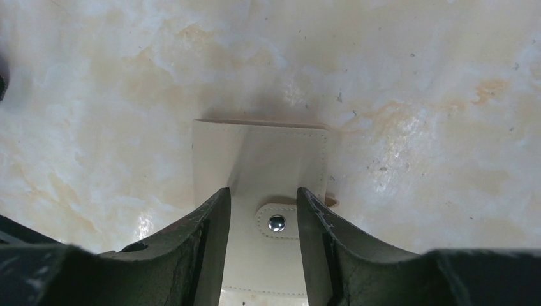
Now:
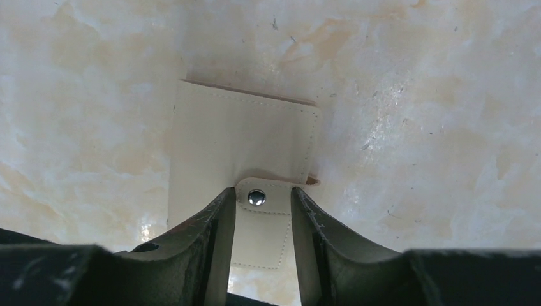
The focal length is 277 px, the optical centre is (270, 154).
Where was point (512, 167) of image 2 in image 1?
out of view
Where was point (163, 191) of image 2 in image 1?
hidden
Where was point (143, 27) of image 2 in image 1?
[215, 79]
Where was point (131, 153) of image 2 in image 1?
[179, 188]
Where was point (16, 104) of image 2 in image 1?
[82, 126]
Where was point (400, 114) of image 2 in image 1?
[444, 196]
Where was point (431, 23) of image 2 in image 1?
[488, 120]
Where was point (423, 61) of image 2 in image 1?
[475, 152]
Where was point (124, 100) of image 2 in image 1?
[183, 140]
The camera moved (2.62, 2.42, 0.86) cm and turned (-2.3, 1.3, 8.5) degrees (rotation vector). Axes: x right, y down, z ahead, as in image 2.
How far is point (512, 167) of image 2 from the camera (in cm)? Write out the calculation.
Same point in image 1: out of view, so can't triangulate
Depth by eye ≈ 14.9 cm
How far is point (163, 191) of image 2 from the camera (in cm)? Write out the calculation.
Same point in image 1: hidden, so can't triangulate
Depth by eye ≈ 17.6 cm
